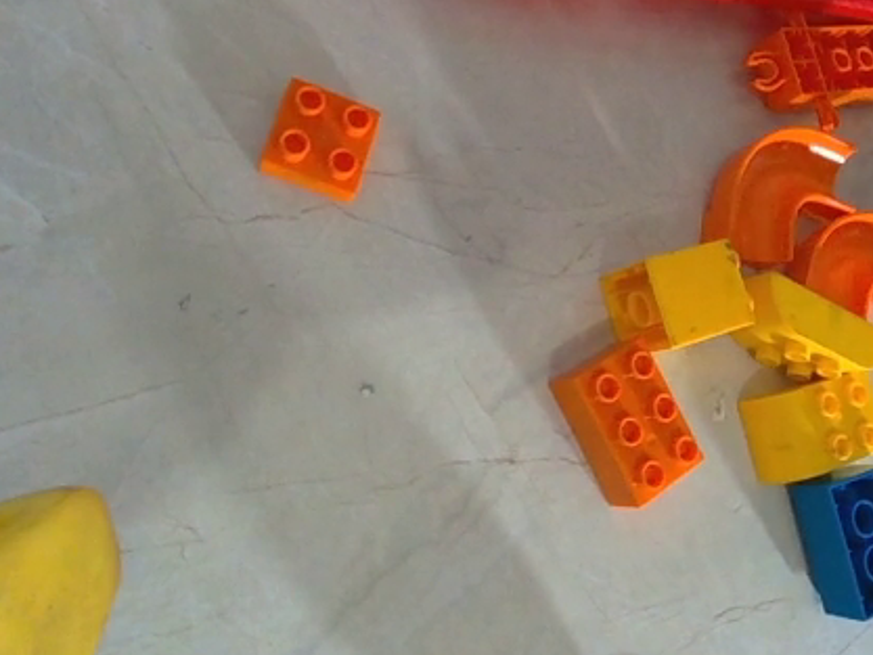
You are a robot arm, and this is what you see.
Prompt: If a person has spotted the orange brick at (323,134), is looking leftward in the picture the right advice for finding the blue brick at (848,520)?
(A) no
(B) yes
Response: A

Prompt: Is the list [the orange brick at (323,134), the blue brick at (848,520)] already sorted by image x from largest to smallest, with x growing rightward?
(A) no
(B) yes
Response: A

Prompt: If this photo were flipped upside down, would the orange brick at (323,134) appear above the blue brick at (848,520)?
(A) yes
(B) no
Response: B

